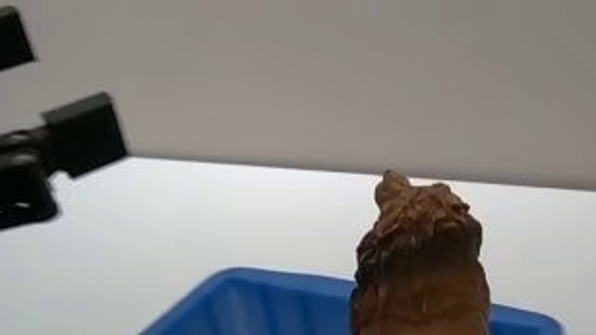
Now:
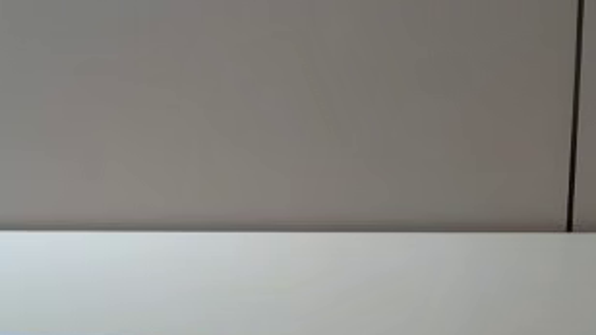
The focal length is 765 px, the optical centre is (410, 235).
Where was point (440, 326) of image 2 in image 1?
out of view
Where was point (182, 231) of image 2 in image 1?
[488, 183]
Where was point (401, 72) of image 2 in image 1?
out of view
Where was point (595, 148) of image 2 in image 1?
out of view
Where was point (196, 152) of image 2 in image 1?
[510, 104]
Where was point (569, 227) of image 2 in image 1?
out of view
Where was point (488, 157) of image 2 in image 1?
out of view
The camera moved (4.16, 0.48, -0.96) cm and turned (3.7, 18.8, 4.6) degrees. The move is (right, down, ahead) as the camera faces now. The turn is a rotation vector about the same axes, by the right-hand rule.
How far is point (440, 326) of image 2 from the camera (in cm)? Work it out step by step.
Match in image 1: out of view, so can't triangulate
Depth ≈ 46.3 cm
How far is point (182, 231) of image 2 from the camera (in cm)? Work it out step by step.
Match in image 1: (488, 183)
Lens distortion: small
With the camera's turn undone = (488, 183) rotated by (-3.7, -18.8, -4.6) degrees = (231, 236)
Shift in x = 231 − 182 = 49 px
Pixels from centre = 231 − 410 = -179 px
Depth = (focal length × move right − pixels from centre × move ahead) ÷ shift = (765 × 4.16 − (-179) × (-0.96)) ÷ 49 = (3182.4 − 171.84) ÷ 49 = 3010.56 ÷ 49 = 61.4 cm
